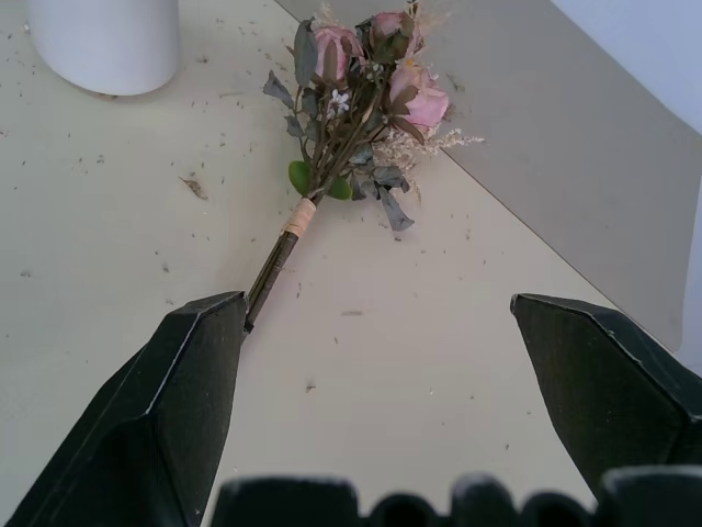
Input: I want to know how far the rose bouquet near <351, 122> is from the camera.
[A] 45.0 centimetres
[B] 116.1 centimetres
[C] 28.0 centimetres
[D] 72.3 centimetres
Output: [C] 28.0 centimetres
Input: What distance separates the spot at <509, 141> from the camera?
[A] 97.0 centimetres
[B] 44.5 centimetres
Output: [B] 44.5 centimetres
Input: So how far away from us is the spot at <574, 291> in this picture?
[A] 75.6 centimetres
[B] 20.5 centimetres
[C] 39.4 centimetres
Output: [C] 39.4 centimetres
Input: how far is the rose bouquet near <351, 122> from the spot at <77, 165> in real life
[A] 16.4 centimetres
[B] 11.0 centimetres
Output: [A] 16.4 centimetres
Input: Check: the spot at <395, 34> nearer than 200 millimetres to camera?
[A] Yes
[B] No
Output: [B] No
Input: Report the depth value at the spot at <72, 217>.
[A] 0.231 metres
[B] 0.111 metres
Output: [A] 0.231 metres
